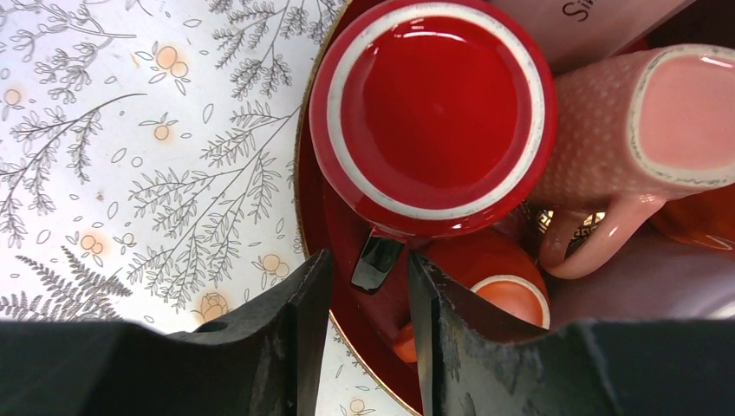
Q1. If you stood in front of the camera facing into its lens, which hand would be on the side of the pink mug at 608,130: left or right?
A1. left

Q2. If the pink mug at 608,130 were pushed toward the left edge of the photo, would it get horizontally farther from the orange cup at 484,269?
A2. no

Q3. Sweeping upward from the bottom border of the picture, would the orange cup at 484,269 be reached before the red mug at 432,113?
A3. yes

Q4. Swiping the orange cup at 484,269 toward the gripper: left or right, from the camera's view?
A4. left

